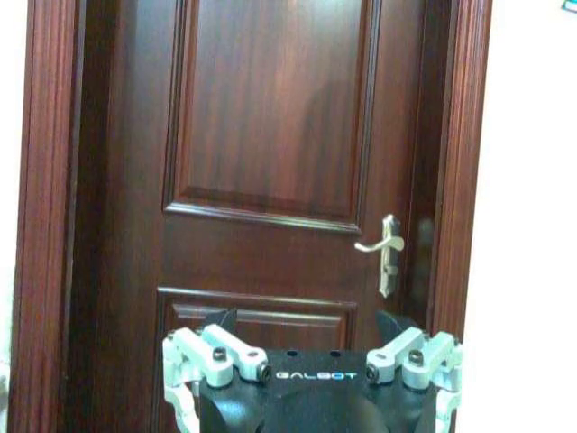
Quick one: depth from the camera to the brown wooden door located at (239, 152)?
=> It's roughly 634 mm from the lens.
